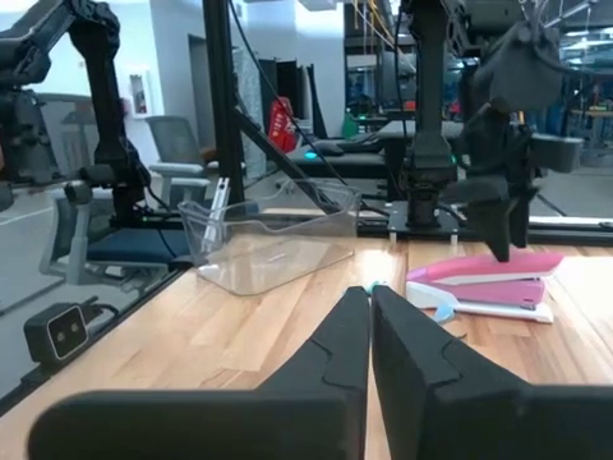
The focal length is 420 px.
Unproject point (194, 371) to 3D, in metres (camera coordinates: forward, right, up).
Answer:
(0.407, -0.108, -0.137)

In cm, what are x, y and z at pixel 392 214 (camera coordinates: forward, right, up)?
(82.2, 17.4, 3.2)

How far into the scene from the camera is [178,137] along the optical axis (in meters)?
2.395

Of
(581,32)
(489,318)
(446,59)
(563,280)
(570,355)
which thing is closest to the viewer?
(570,355)

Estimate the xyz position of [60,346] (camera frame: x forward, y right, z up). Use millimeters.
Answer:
(416, -240, -114)

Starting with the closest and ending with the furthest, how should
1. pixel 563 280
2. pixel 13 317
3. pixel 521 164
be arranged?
pixel 521 164 < pixel 563 280 < pixel 13 317

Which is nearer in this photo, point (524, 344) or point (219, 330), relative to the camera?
point (524, 344)

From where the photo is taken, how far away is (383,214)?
0.861 meters

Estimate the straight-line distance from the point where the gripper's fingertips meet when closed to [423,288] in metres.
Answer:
0.424

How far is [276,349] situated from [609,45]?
573.9 cm

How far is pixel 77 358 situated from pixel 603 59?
5.846m

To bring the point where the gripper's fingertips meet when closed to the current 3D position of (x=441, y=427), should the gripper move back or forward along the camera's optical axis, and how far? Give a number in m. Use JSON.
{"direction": "back", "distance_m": 0.052}

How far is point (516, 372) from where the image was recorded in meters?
0.378

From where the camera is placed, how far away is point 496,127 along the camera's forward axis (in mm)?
419

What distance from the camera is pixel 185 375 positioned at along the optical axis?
40.1 centimetres

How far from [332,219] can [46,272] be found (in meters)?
1.442

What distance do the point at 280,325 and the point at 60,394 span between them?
21.9 centimetres

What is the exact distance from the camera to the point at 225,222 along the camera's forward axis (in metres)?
0.513

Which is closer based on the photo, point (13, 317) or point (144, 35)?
point (13, 317)

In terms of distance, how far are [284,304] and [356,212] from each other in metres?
0.225

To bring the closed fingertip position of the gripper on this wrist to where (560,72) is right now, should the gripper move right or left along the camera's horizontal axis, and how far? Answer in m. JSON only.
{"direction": "right", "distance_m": 0.210}

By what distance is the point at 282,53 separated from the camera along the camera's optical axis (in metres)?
4.885

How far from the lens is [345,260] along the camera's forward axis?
0.668 m

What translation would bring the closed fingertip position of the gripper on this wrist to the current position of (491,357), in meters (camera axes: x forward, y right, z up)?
(0.293, 0.168, -0.108)

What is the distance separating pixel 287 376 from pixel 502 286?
47.6cm

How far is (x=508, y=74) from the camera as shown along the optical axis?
0.354m

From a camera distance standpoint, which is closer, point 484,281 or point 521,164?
point 521,164
